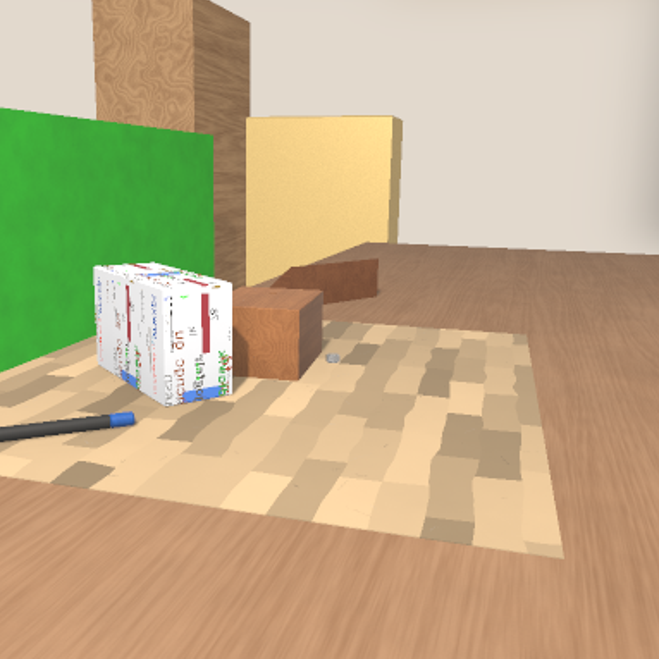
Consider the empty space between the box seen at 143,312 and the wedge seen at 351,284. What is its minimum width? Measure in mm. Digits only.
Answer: 230
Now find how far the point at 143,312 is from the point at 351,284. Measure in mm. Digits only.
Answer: 402
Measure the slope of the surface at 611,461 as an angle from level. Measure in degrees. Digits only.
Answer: 0
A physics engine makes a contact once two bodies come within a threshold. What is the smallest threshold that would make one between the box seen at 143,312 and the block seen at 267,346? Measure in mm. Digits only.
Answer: 9
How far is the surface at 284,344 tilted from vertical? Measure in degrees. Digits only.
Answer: 0
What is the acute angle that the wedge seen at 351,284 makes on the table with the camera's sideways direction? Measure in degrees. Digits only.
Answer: 44
